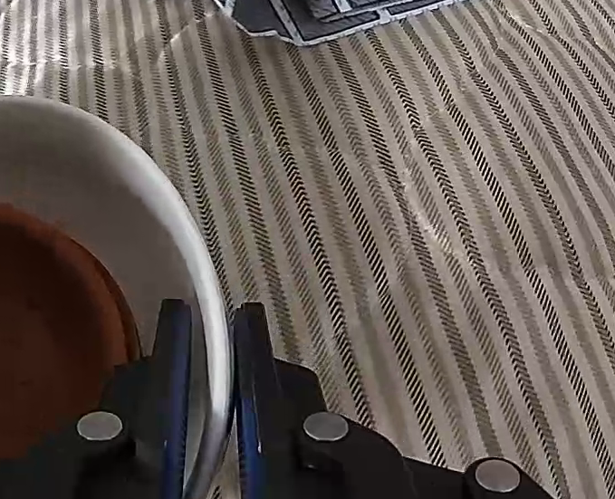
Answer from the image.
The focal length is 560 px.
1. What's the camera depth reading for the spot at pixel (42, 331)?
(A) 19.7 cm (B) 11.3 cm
B
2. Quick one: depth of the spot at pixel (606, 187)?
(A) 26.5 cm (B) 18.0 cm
B
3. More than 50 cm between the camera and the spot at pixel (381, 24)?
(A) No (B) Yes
A
